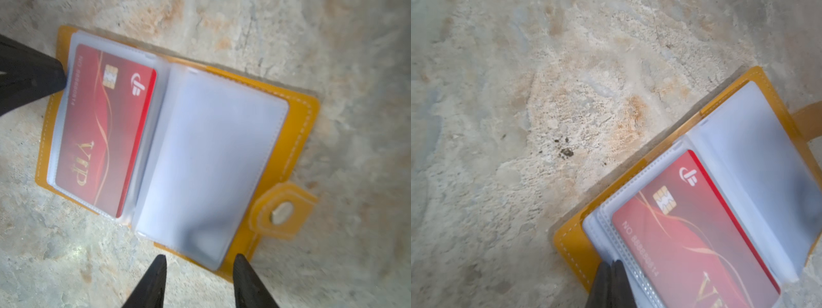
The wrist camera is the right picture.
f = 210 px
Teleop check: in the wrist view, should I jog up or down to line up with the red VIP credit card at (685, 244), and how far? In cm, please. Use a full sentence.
Looking through the wrist camera, the vertical separation between the gripper's forward line and the red VIP credit card at (685, 244) is 0.4cm up.
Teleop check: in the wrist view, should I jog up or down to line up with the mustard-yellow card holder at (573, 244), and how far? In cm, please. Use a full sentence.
Looking through the wrist camera, the vertical separation between the gripper's forward line and the mustard-yellow card holder at (573, 244) is 0.9cm up.
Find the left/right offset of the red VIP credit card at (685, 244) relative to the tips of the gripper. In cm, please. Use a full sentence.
I need to move sideways to line up with the red VIP credit card at (685, 244), and the move is 3.7cm to the right.
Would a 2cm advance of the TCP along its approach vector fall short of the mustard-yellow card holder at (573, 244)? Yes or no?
no
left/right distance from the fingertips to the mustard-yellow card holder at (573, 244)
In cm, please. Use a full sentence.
In the left-right direction, the mustard-yellow card holder at (573, 244) is displaced from the claw by 1.5cm to the left.
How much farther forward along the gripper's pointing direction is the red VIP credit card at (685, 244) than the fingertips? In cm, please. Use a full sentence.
The fingertips would draw even with the red VIP credit card at (685, 244) after a forward move of 1.0cm.
